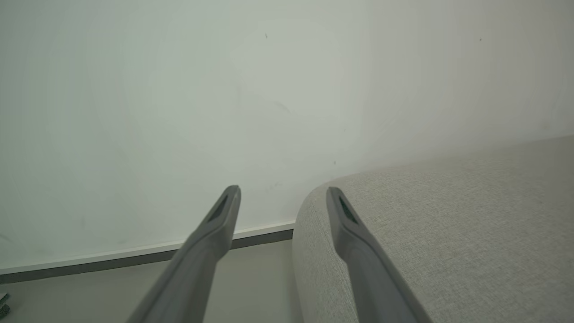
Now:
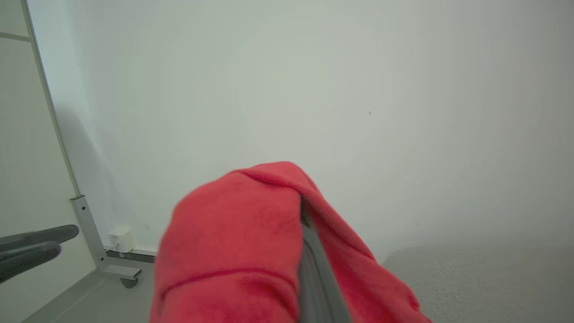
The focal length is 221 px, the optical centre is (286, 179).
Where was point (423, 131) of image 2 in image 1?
[331, 60]
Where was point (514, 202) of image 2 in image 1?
[418, 133]
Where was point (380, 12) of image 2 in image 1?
out of view
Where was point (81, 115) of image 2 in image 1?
out of view
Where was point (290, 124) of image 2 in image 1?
[169, 56]
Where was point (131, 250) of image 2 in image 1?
out of view
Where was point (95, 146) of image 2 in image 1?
out of view
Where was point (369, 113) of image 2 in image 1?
[270, 37]
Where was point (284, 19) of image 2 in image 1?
out of view
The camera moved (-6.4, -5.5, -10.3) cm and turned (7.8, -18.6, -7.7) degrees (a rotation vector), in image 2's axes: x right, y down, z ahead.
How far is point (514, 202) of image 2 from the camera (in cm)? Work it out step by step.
Same point in image 1: (418, 133)
Lens distortion: too large to triangulate
Depth by eye ≈ 58.1 cm
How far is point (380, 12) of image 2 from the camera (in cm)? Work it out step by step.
Same point in image 1: out of view, so can't triangulate
Depth by eye ≈ 51.6 cm
